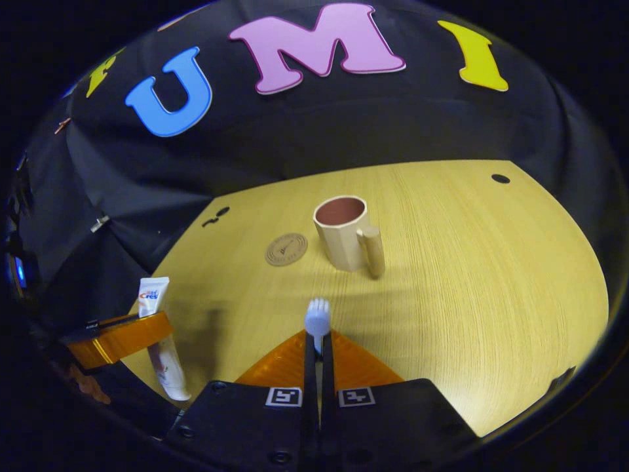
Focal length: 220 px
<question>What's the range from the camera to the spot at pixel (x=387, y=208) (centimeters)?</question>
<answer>40</answer>
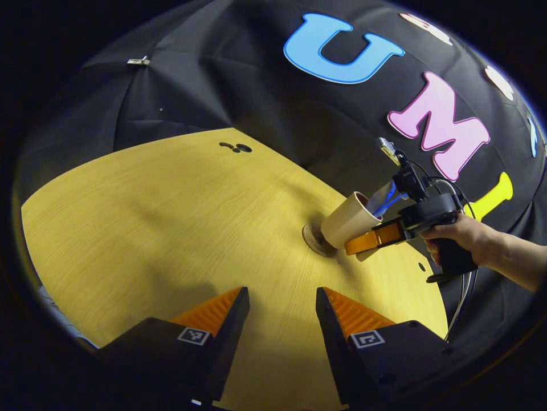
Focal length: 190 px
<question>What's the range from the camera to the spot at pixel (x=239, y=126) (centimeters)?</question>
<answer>64</answer>
